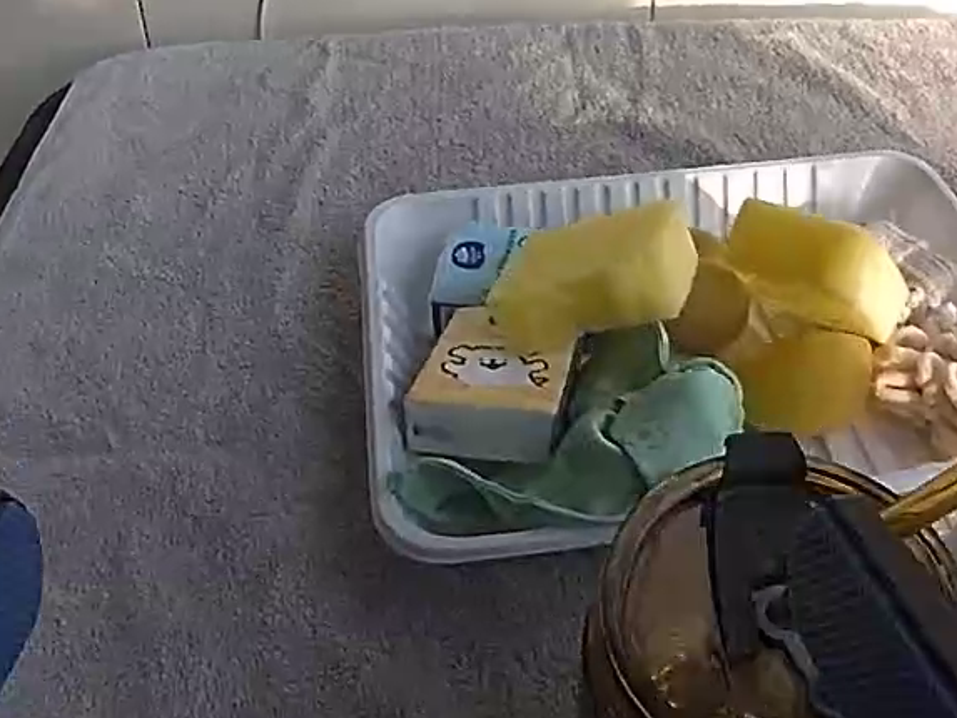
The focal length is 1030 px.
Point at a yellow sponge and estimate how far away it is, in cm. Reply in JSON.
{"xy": [607, 269], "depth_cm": 34.9}
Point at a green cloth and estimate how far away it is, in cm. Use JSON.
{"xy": [645, 413], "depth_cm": 31.0}
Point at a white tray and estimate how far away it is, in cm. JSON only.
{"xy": [857, 187], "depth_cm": 46.1}
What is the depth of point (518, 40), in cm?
64.3
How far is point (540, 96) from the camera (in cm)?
58.4
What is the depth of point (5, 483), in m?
0.376
